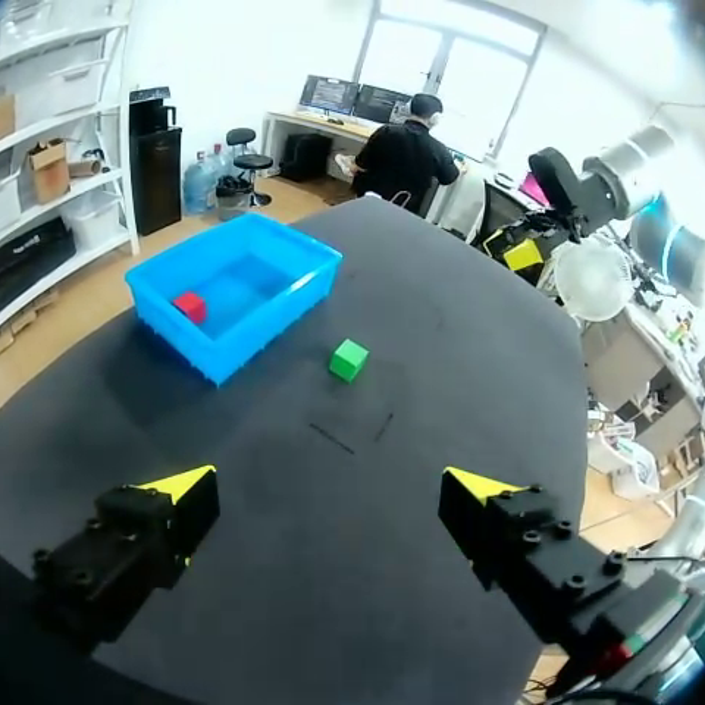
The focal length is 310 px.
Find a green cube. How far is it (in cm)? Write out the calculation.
Location: (348, 359)
Endpoints: (338, 376), (357, 345)
Size in pixels = sqrt((357 - 338)^2 + (376 - 345)^2) = 36 px
Physical size ≈ 4.1 cm
Depth = focal length * physical size / size in pixels = 310 * 4.1 / 36 = 35.3 cm
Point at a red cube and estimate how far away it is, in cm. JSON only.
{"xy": [188, 301], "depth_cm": 33.2}
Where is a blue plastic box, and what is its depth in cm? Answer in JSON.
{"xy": [257, 270], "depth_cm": 44.1}
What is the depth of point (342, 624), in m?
0.183
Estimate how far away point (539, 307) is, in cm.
61.5
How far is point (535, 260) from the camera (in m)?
0.258
